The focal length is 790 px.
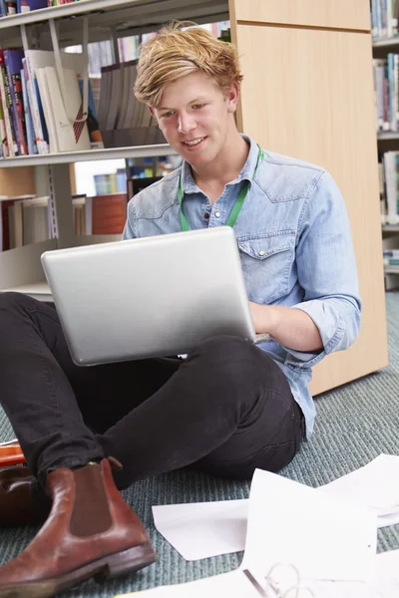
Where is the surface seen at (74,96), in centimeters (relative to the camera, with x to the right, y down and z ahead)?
(-34, -56, 215)

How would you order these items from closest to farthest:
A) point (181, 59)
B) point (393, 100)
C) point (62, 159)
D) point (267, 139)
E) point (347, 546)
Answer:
point (347, 546), point (181, 59), point (267, 139), point (62, 159), point (393, 100)

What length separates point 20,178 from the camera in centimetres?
306

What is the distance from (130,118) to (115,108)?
0.06 m

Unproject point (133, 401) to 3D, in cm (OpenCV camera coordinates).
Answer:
(-11, 17, 129)

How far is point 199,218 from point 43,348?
1.26ft

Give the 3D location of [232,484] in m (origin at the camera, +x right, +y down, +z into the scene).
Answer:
(0.06, 0.31, 1.32)

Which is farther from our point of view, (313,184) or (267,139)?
(267,139)

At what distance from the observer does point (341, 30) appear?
1900mm

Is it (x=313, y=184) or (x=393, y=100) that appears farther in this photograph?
(x=393, y=100)

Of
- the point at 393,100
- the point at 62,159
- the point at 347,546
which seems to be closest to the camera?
the point at 347,546

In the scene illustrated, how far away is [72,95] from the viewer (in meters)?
2.15

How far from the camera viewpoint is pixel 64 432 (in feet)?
3.38

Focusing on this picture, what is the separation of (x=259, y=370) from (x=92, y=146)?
1255mm

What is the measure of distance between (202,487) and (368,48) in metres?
1.21

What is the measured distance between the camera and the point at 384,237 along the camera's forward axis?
11.1ft

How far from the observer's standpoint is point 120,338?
1.04m

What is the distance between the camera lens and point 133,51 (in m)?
3.86

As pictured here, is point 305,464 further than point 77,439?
Yes

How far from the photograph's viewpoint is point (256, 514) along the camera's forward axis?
41.5 inches

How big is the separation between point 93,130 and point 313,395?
37.4 inches

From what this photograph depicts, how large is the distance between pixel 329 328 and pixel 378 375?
2.89 ft

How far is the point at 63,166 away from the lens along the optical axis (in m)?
2.47
